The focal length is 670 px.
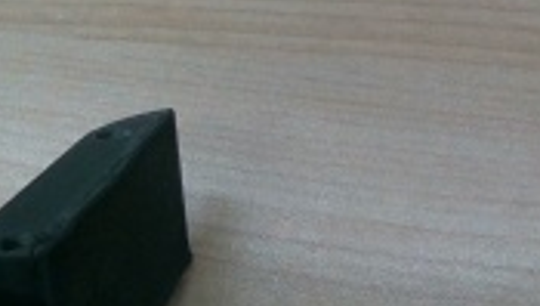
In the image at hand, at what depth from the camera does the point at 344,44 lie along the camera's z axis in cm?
11.9

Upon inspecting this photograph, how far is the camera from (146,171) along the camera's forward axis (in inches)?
3.28

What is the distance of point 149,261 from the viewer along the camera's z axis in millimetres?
85

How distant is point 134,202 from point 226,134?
3.7 centimetres

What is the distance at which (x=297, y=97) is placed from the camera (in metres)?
0.116

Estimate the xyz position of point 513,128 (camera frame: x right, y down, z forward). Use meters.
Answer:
(0.040, -0.004, 0.107)

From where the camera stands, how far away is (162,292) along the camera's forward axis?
0.098m

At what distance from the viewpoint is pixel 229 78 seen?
0.120 metres

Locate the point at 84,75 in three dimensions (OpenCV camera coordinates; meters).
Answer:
(-0.032, -0.014, 0.125)

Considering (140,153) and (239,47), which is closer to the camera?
(140,153)

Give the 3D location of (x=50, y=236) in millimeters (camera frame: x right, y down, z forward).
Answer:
(-20, 7, 66)

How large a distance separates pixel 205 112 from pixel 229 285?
0.030 m

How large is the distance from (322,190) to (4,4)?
7.2 cm

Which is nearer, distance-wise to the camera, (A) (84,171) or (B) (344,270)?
(A) (84,171)

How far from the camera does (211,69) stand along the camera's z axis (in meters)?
0.121

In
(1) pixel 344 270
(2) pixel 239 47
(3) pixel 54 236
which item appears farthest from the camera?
(2) pixel 239 47

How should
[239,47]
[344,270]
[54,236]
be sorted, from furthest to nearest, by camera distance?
[239,47], [344,270], [54,236]

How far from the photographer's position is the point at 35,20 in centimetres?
13.2

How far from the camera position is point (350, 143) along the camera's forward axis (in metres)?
0.111

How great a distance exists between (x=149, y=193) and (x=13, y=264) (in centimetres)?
2.2

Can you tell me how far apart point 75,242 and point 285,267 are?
4.1 cm
